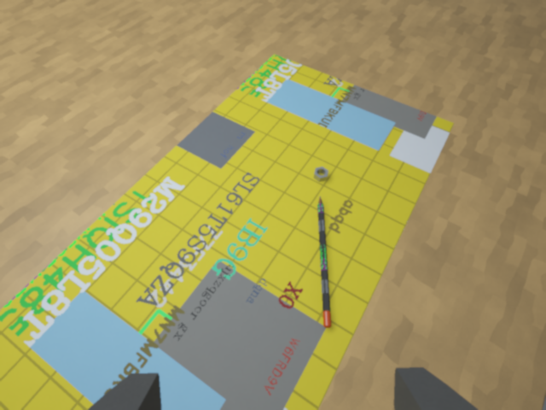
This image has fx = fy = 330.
sideways and up-down TCP shift to the nut	2.4 inches right; 1.8 inches up.
sideways and up-down TCP shift to the spot at <194, 121>	4.3 inches left; 4.5 inches up.
sideways and up-down TCP shift to the spot at <74, 160>	10.0 inches left; 2.4 inches up.
tool tip to the nut along axis	13.1 inches.
L/R of the pencil w.r.t. gripper	Right.
lateral gap from the gripper to the spot at <305, 307>	1.2 inches right.
remaining stroke from the jaw tips to the pencil	9.6 inches.
